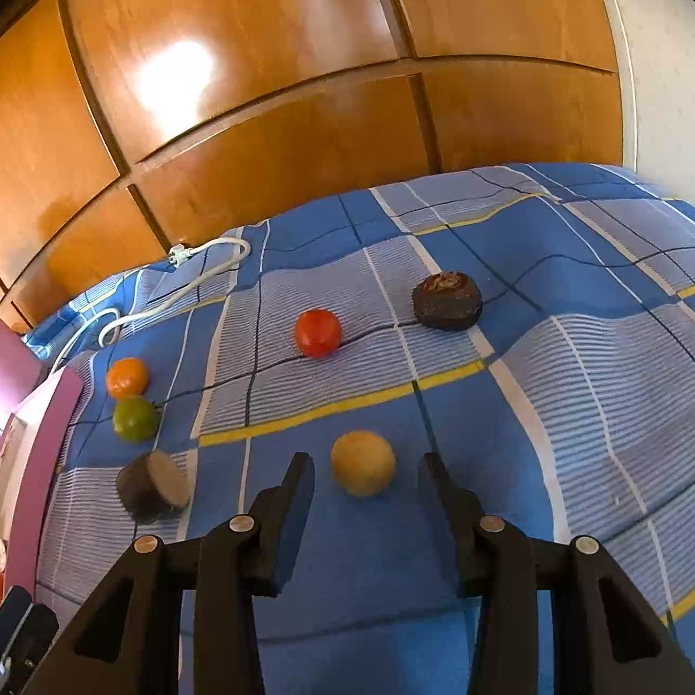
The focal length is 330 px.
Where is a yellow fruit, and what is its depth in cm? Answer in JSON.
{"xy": [363, 463], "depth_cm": 12.1}
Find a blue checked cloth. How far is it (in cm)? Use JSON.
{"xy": [613, 400], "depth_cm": 12.1}
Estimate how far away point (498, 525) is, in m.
0.07
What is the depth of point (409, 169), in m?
0.38
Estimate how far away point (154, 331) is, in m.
0.27
